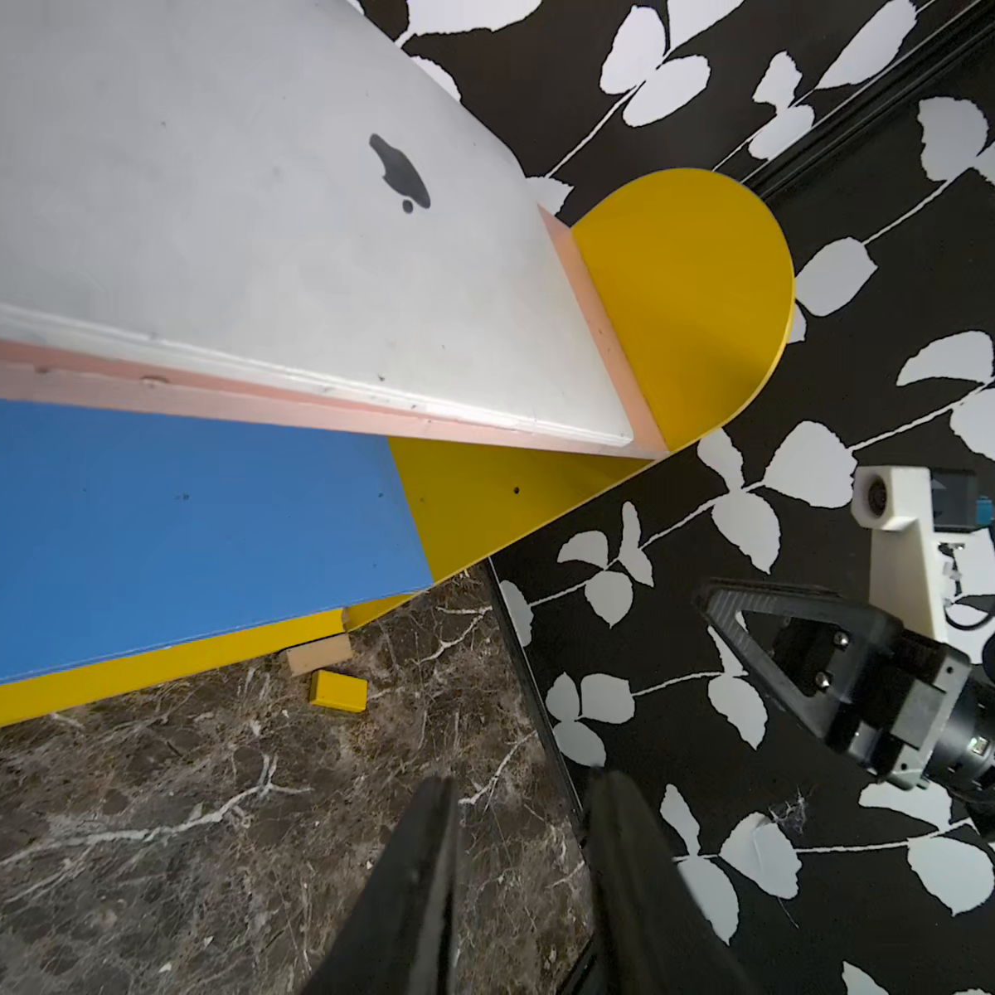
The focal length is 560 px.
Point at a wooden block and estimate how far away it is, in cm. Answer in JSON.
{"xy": [330, 651], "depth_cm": 58.5}
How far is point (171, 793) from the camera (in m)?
0.44
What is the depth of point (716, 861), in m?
0.78
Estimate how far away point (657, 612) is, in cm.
81.5
